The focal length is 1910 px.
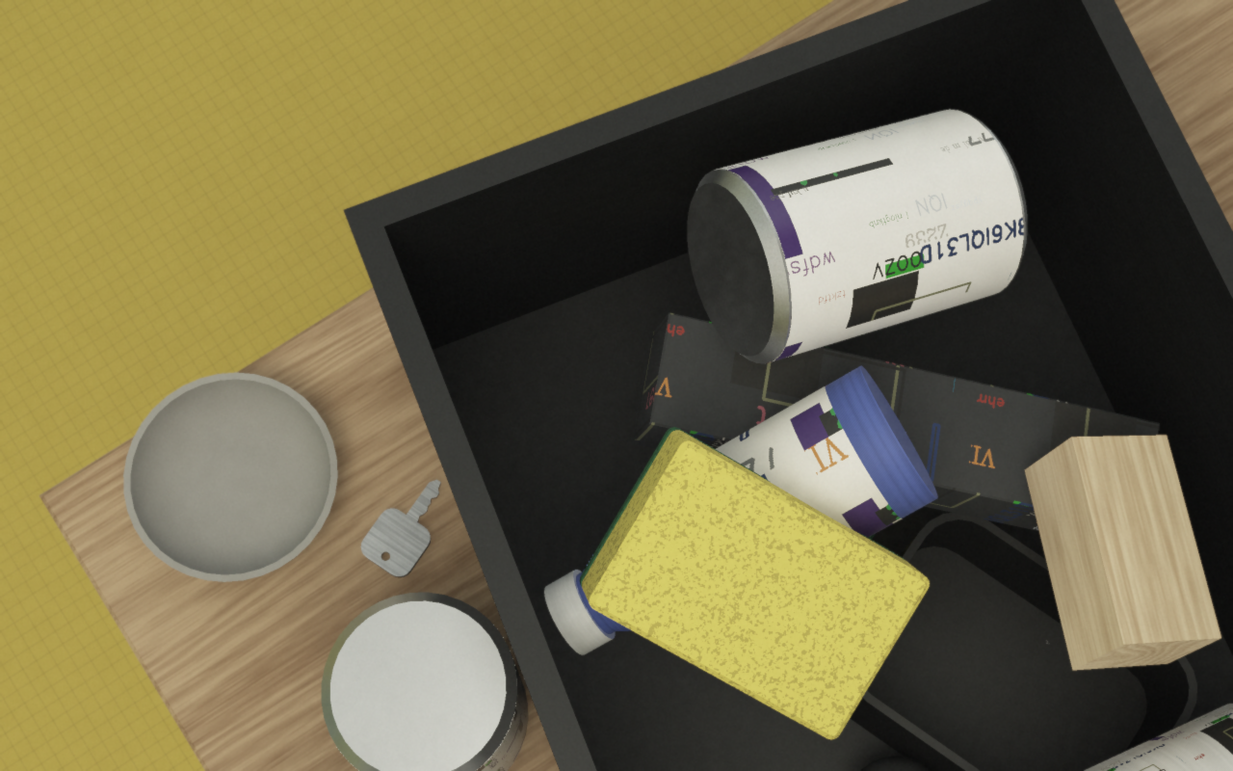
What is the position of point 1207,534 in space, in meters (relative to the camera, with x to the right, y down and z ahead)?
(0.248, 0.063, 0.803)

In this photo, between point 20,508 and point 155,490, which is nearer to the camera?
point 155,490

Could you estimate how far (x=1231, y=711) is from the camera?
0.72m

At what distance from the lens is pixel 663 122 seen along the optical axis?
0.71 metres

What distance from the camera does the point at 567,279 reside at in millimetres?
843

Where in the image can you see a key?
(401, 535)

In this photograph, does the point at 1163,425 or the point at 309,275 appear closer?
the point at 1163,425

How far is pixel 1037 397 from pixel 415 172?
3.054 feet

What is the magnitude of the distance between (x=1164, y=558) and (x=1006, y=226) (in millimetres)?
135

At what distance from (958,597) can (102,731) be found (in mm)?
868

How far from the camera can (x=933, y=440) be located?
741 millimetres

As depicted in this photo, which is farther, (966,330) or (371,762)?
(966,330)

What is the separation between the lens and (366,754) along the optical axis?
70.9cm

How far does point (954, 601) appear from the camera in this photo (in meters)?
0.83

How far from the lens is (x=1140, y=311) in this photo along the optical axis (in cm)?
78.4

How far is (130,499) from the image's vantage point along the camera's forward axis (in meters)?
0.82

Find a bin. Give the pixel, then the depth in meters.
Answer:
(1006,668), 0.822 meters

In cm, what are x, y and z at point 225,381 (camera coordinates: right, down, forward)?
(-17.1, -0.2, 83.5)

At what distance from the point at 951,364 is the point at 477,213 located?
0.25m
